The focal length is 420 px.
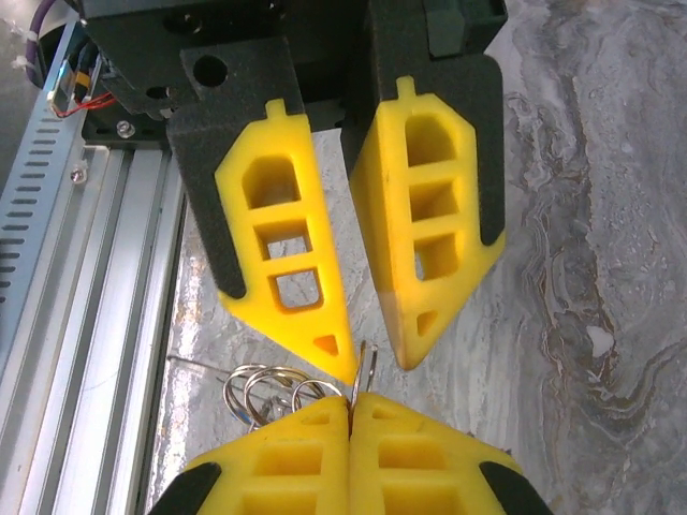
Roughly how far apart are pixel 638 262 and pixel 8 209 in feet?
1.535

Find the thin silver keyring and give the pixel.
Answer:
(364, 364)

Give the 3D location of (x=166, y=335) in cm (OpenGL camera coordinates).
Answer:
(-11.9, -5.2, -27.9)

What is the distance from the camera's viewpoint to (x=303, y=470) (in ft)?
0.240

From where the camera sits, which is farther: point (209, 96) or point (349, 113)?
point (349, 113)

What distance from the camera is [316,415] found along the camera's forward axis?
0.081m

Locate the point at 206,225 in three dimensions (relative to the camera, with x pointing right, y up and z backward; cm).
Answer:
(-2.7, 0.6, -8.3)

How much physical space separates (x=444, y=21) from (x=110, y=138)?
1.041ft

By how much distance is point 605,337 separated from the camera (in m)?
0.287

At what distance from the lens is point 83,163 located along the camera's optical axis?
317 millimetres

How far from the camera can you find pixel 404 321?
9.5cm

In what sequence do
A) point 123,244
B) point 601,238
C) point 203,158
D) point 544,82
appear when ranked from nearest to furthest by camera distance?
point 203,158 < point 123,244 < point 601,238 < point 544,82

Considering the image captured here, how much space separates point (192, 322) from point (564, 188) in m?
0.300

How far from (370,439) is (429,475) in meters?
0.013

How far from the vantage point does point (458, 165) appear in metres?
0.089

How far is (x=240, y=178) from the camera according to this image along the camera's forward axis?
3.23 inches

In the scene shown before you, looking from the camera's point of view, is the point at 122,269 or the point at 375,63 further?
the point at 122,269

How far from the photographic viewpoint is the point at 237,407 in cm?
25.6
